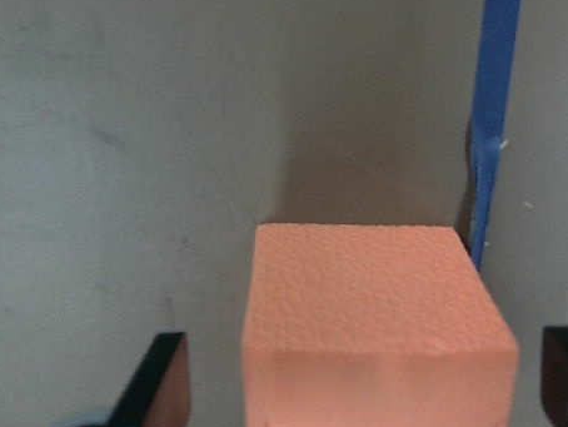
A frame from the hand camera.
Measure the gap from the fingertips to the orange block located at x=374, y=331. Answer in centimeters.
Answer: about 3.5 cm
